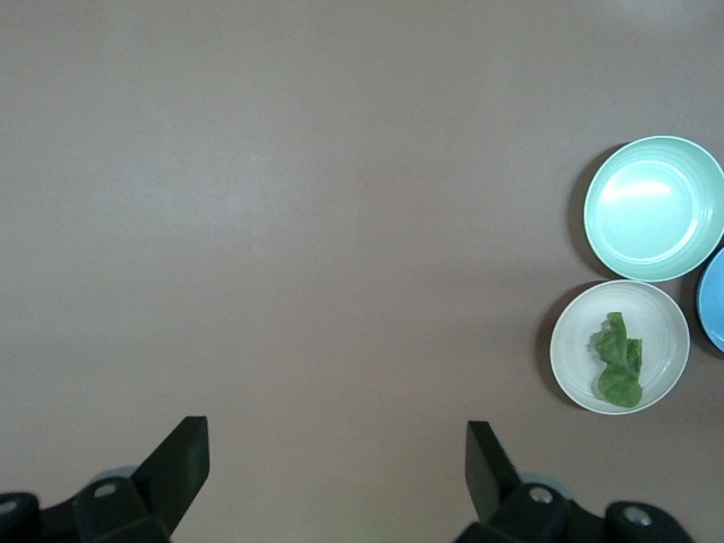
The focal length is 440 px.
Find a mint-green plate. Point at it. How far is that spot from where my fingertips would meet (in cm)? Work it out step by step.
Where the fingertips would meet: pixel (338, 442), depth ≈ 16.4 cm
Mint-green plate: pixel (654, 198), depth ≈ 60.7 cm
Ahead = object depth - fingertip depth = 60.7 - 16.4 = 44.3 cm
Right of the fingertips ≈ 41.4 cm
Down from the fingertips ≈ -17.1 cm
Distance = sqrt(ahead^2 + right^2 + down^2) = sqrt(44.3^2 + 41.4^2 + (-17.1)^2) = 63.0 cm
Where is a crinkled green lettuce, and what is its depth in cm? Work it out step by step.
Pixel: (619, 387)
Opposite edges: (618, 312), (618, 405)
Span in the image = 405 - 312 = 93 px
Real span ≈ 13.6 cm
Distance from the camera = focal length * real span / span in the image = 440 * 13.6 / 93 = 64.3 cm
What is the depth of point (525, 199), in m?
0.617
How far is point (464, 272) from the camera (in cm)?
63.0
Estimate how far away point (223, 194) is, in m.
0.619
